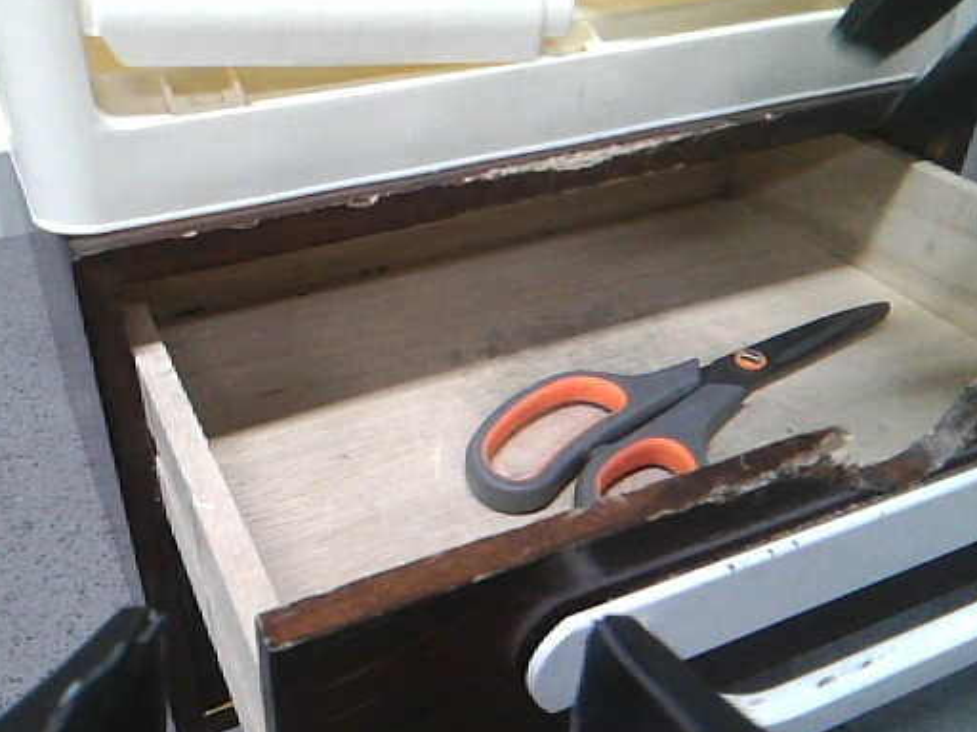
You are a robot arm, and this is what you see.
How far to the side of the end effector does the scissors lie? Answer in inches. 3.8 in to the right
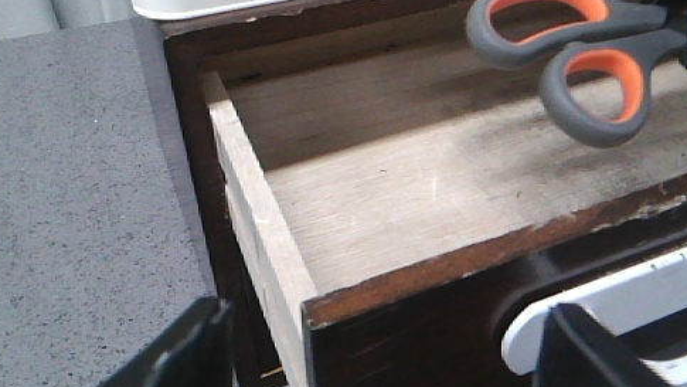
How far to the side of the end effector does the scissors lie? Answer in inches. 3.5 in to the right
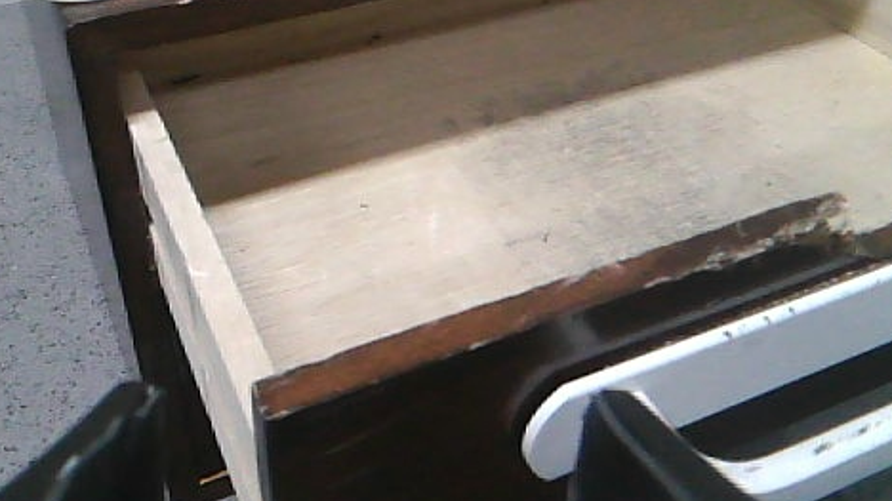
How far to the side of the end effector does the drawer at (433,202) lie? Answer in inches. 0.9 in to the right
